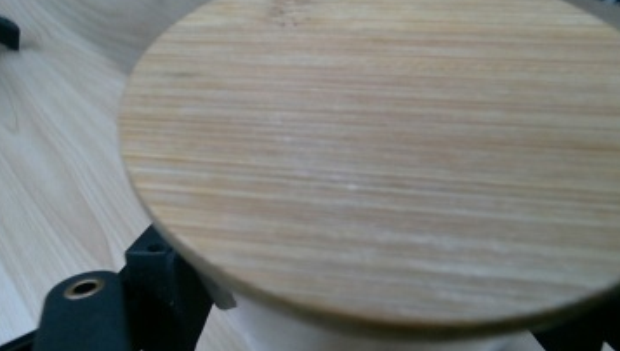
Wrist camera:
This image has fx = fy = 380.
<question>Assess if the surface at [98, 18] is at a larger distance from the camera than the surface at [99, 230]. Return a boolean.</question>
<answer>True</answer>
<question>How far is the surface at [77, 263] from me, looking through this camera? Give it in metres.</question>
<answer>The camera is 0.193m from the surface at [77, 263].</answer>
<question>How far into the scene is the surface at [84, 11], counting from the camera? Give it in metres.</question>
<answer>The surface at [84, 11] sits about 0.370m away.</answer>
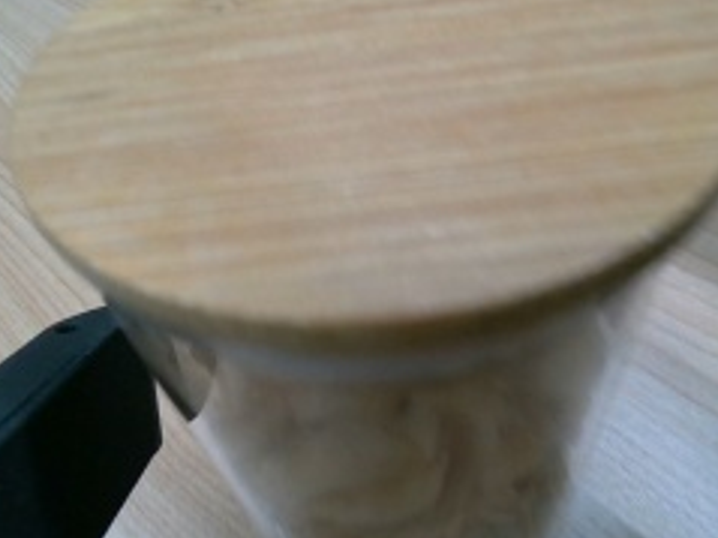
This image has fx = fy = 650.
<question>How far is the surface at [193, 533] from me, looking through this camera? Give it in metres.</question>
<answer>The camera is 0.122m from the surface at [193, 533].</answer>
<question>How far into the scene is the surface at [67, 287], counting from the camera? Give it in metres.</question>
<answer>The surface at [67, 287] sits about 0.164m away.</answer>
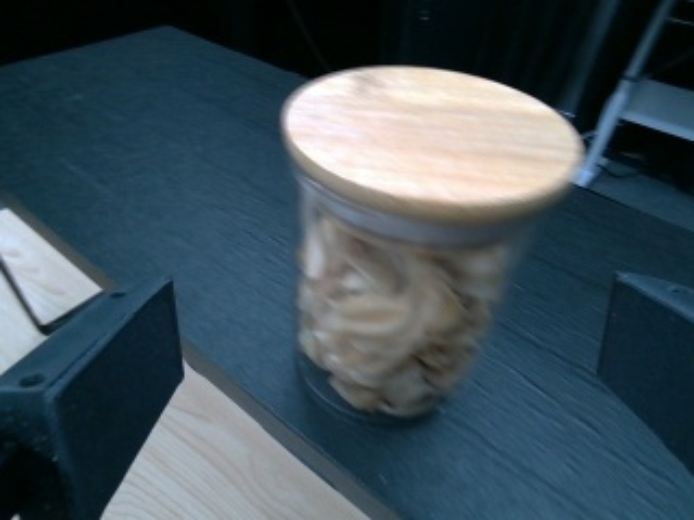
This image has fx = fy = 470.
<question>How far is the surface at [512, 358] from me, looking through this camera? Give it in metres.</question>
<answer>The camera is 0.220m from the surface at [512, 358].</answer>
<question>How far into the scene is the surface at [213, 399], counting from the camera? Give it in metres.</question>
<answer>The surface at [213, 399] sits about 0.401m away.</answer>
